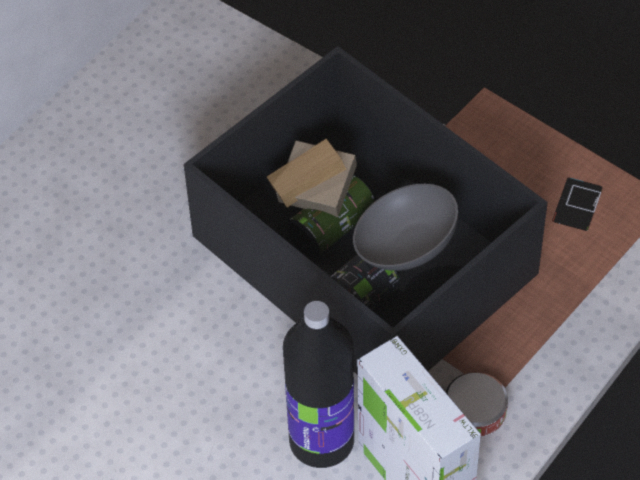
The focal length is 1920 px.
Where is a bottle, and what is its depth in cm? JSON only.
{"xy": [319, 388], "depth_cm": 238.5}
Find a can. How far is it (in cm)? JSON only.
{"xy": [480, 400], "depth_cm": 256.5}
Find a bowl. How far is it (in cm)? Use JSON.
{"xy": [406, 227], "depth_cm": 267.8}
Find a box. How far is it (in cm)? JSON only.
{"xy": [411, 420], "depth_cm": 233.4}
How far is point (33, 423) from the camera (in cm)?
260.0
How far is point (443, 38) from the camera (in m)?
3.808
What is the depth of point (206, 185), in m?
2.623
